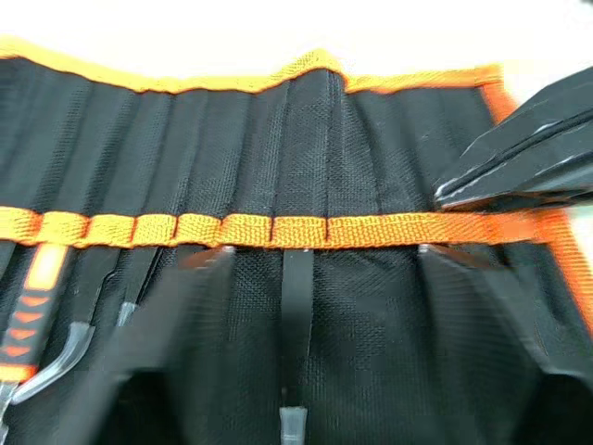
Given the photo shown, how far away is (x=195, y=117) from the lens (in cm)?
12.5

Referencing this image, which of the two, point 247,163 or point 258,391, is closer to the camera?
point 258,391

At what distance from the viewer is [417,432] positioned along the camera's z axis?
0.084m

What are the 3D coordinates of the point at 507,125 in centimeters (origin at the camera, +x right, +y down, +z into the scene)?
(6.3, -2.9, 10.8)

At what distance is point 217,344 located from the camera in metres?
0.080

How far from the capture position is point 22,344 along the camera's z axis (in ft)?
0.290

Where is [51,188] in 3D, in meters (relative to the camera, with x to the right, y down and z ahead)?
(-0.073, -0.010, 0.108)

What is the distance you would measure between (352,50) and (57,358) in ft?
0.486

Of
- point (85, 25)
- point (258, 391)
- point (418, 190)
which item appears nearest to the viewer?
point (258, 391)

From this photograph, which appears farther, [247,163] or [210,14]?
[210,14]

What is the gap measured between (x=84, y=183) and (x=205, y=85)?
51mm

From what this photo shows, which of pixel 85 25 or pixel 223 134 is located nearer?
pixel 223 134

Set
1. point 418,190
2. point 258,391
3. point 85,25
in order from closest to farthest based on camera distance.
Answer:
point 258,391 < point 418,190 < point 85,25

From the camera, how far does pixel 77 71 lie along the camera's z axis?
0.419ft

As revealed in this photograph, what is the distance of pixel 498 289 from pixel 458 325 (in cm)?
1.3

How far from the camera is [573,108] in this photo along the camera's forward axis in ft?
0.314

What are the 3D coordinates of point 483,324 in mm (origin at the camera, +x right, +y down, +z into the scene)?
(35, 19, 68)

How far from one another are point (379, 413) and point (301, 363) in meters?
0.022

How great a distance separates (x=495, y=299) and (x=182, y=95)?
4.53 inches

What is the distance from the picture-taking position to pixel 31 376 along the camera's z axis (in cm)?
8.7

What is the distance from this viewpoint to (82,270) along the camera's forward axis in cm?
10.0

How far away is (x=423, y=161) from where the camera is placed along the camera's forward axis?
0.371 feet

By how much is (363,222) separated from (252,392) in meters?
0.053
